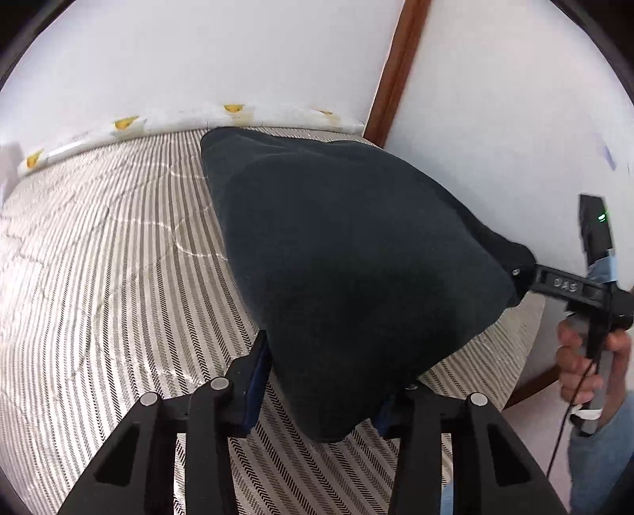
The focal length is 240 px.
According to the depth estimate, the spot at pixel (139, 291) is 0.148 metres from the camera.
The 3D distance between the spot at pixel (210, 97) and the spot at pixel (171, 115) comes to 0.098 metres.
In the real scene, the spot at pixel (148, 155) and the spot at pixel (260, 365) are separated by 0.396 metres, point to point.
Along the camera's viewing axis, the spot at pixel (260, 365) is 0.091 metres out.
